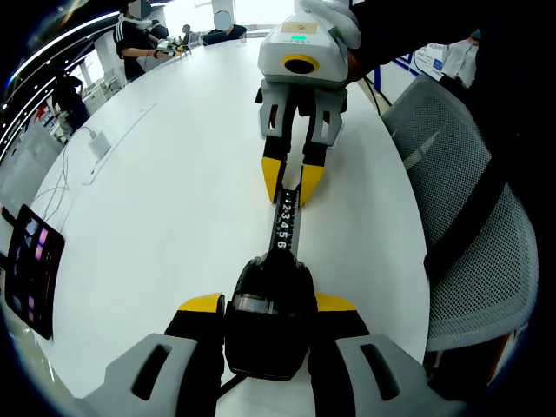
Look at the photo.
Q: Give me the range from the camera to pixel <212, 254>.
A: 17.9 centimeters
Q: Say which is more distant from the camera: the tape measure case at <268, 340> or pixel <118, 254>.
A: pixel <118, 254>
Q: Estimate the distance from the camera to pixel <359, 97>.
A: 36.6 centimeters
Q: Compared with pixel <190, 269>, is pixel <353, 211> farther from the camera? (Y/N)
A: Y
Q: Are the camera and pixel <367, 245> more than 7.7 centimeters apart? (Y/N)
A: Y
Q: I need the actual distance from pixel <359, 97> to the tape measure case at <268, 340>, not the on-screen one.
A: 51.0 centimeters
Q: Please report the distance between the lens and pixel <155, 235>.
A: 18.8 centimeters
